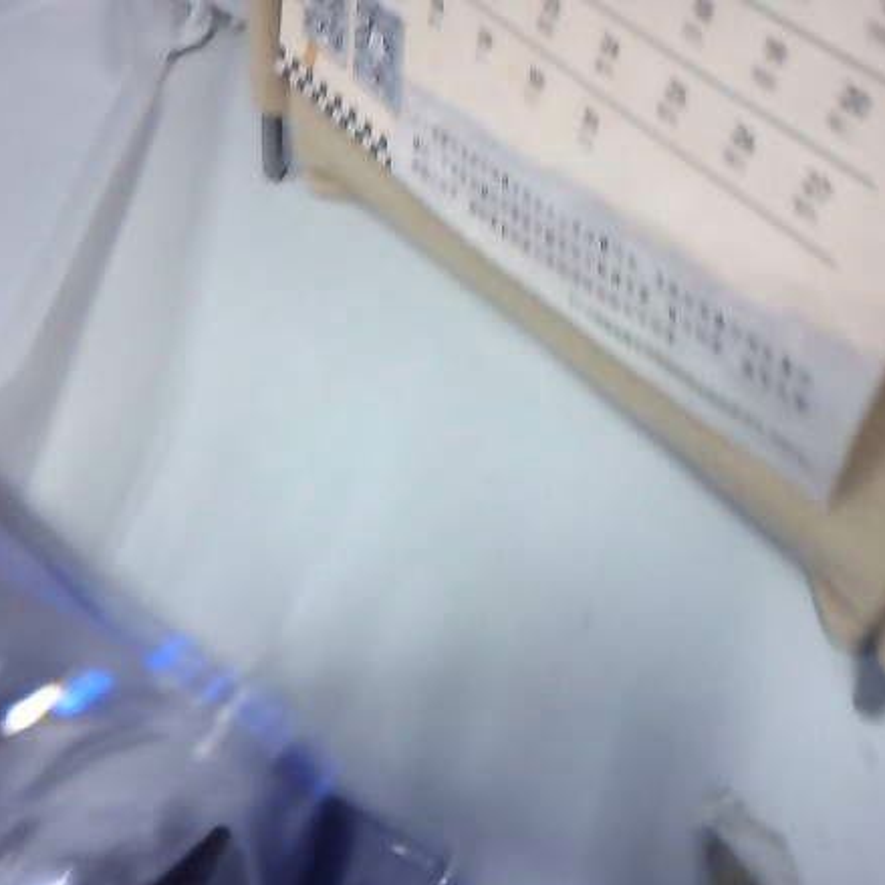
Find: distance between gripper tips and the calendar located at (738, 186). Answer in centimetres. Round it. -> Measured from the fingertips, the calendar located at (738, 186) is 9 centimetres away.
